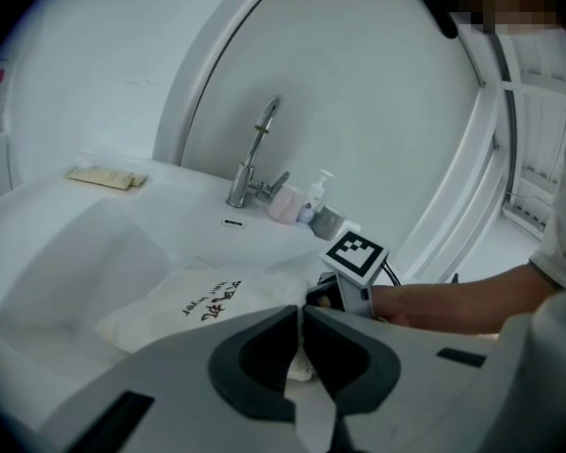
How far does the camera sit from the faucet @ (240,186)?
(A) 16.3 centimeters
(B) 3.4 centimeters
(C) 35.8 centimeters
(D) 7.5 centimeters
(C)

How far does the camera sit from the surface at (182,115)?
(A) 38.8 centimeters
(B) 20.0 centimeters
(A)

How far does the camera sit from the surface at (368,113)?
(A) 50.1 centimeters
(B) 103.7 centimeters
(A)

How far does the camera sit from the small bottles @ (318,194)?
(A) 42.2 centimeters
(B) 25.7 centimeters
(A)

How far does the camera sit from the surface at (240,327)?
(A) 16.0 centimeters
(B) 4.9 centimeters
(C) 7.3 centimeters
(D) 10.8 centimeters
(C)

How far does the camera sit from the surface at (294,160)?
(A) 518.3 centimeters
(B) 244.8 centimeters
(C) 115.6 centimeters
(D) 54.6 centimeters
(D)

